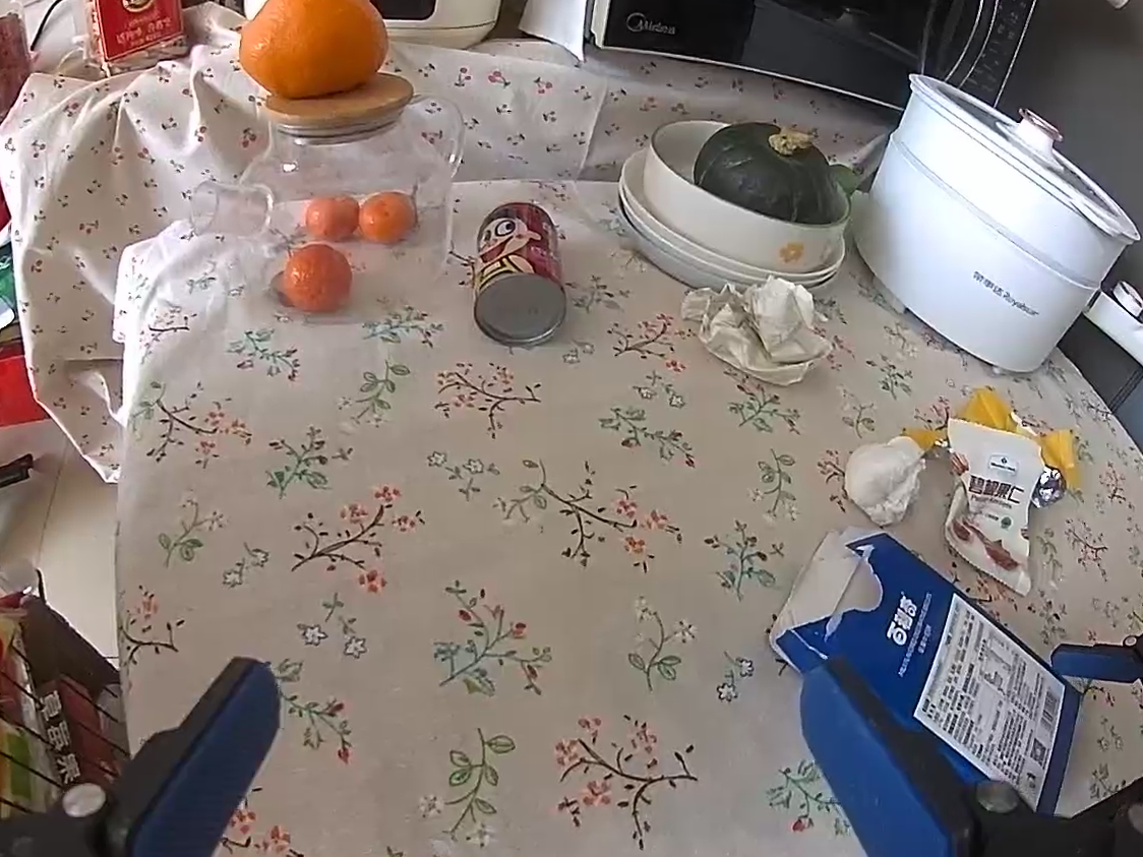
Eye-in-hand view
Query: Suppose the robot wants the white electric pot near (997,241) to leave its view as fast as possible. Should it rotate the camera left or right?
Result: Left.
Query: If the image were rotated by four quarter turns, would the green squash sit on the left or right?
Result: Right.
